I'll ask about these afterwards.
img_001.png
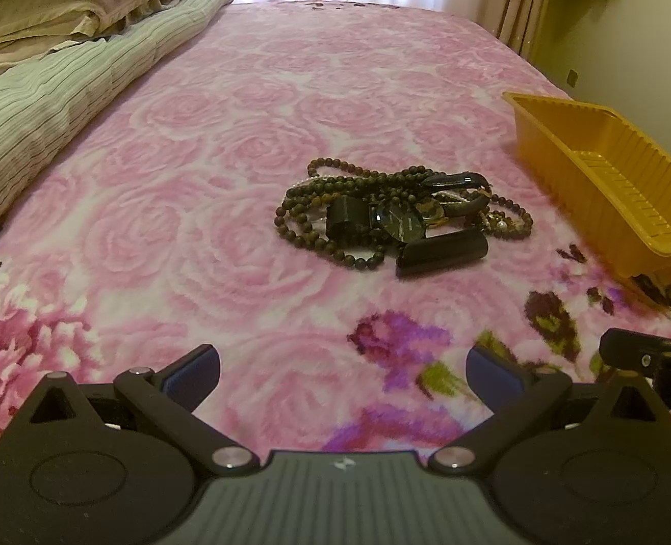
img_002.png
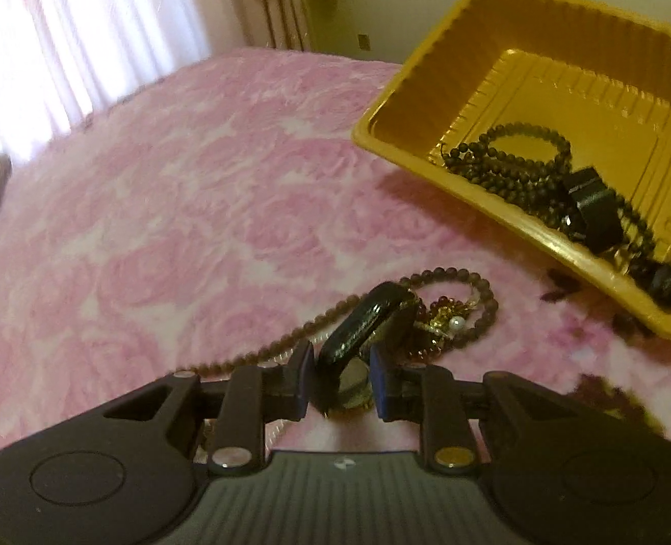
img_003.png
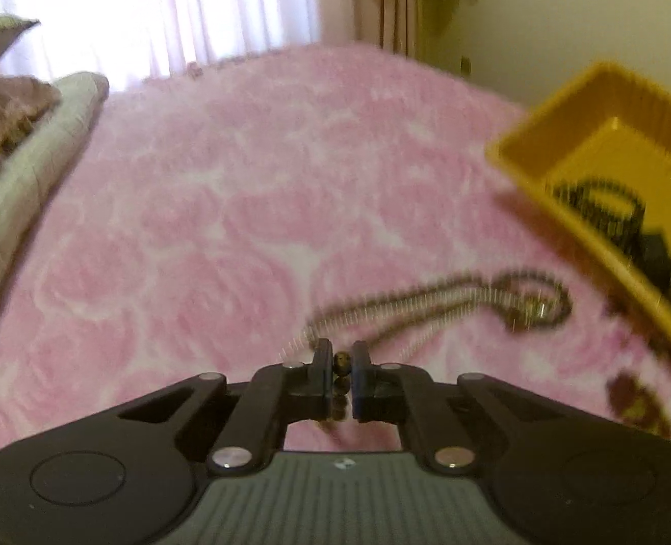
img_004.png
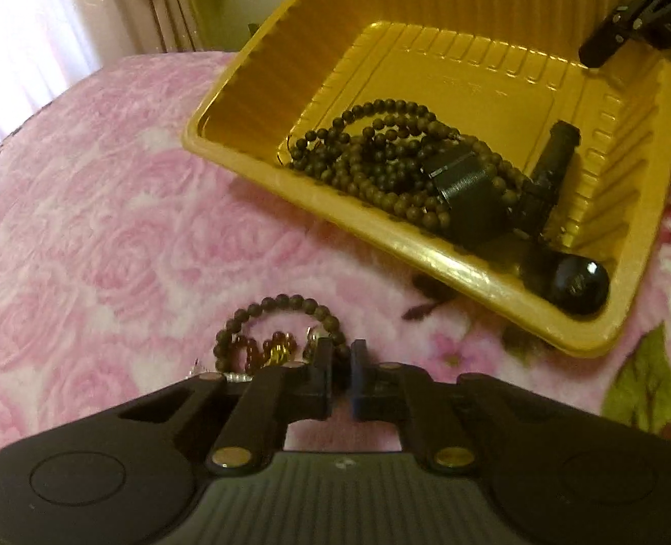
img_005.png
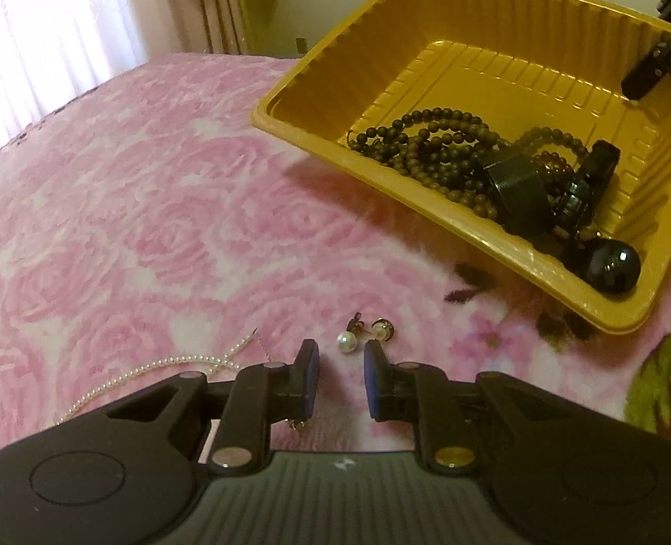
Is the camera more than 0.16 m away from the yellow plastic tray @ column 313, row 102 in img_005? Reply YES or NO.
YES.
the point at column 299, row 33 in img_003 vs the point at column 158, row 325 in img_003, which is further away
The point at column 299, row 33 in img_003.
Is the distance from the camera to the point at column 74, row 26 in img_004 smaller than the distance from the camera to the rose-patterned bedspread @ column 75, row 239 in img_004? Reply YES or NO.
NO.
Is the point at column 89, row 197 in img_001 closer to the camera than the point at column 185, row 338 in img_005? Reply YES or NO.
NO.
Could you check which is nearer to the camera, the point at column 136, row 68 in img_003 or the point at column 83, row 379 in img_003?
The point at column 83, row 379 in img_003.
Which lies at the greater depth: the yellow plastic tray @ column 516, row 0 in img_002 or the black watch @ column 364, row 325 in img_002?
The yellow plastic tray.
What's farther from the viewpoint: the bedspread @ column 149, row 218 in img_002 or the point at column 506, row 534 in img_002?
The bedspread @ column 149, row 218 in img_002.
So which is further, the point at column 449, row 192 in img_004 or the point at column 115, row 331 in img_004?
The point at column 115, row 331 in img_004.
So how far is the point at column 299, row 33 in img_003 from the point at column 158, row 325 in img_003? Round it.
Approximately 1.75 m.
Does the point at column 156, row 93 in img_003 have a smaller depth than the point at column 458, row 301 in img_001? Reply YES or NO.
NO.
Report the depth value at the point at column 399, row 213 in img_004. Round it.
Approximately 0.19 m.
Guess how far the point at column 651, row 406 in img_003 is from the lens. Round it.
Approximately 0.17 m.
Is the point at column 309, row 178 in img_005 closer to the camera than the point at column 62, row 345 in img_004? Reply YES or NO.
NO.
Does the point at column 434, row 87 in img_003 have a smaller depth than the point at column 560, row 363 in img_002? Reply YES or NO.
NO.
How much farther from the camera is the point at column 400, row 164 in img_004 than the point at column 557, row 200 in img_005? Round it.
0.04 m.
